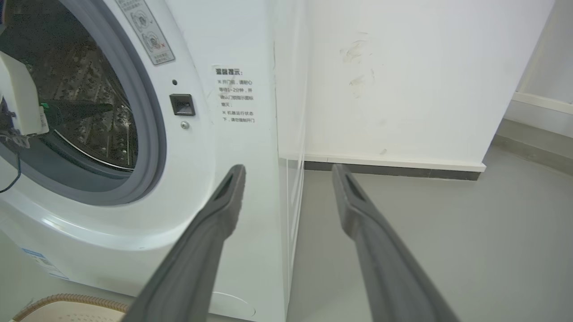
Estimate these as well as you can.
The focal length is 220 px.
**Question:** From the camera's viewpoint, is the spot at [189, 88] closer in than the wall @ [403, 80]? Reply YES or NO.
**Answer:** YES.

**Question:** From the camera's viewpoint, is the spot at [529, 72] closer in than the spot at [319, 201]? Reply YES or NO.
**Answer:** NO.

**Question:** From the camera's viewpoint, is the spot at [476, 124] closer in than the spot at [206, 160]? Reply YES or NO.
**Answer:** NO.

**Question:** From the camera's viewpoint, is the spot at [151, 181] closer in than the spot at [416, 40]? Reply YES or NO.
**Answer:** YES.

